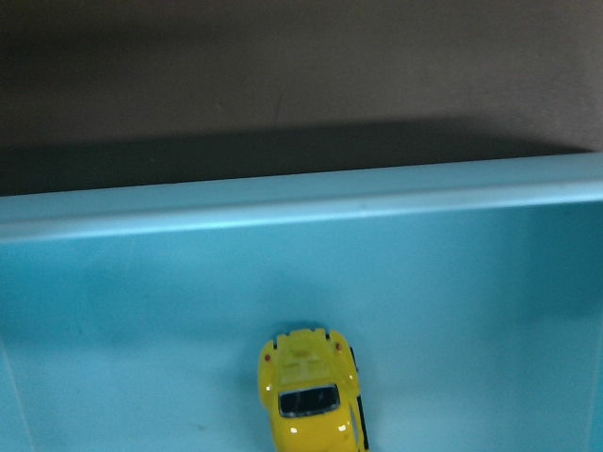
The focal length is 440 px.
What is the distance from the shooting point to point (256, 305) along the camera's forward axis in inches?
9.02

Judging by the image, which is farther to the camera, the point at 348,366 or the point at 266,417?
the point at 266,417

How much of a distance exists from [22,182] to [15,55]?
0.059m

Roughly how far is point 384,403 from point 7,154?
234 mm

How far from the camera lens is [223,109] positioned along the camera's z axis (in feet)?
0.675

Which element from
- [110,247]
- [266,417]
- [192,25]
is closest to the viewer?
[192,25]

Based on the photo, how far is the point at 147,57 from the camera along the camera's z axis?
199 millimetres

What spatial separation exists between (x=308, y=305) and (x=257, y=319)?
28 millimetres

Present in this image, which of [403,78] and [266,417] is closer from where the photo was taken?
[403,78]

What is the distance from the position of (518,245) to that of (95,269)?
217 millimetres

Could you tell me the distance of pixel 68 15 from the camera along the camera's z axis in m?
0.194

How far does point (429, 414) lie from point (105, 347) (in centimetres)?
18.3

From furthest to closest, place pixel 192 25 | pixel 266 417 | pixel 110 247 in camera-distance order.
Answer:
1. pixel 266 417
2. pixel 110 247
3. pixel 192 25

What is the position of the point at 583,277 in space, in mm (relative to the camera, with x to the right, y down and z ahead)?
(147, 28, 227)

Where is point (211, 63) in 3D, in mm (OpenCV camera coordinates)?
(-42, -74, 201)

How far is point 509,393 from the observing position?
0.802 feet

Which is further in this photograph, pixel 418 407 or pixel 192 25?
pixel 418 407

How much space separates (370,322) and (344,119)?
107 millimetres

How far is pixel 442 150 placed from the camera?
0.698ft

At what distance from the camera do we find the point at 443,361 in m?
0.239

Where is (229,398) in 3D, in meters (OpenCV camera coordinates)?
(-0.041, 0.097, 0.242)

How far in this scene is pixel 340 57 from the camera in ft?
0.660

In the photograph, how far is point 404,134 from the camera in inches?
8.28
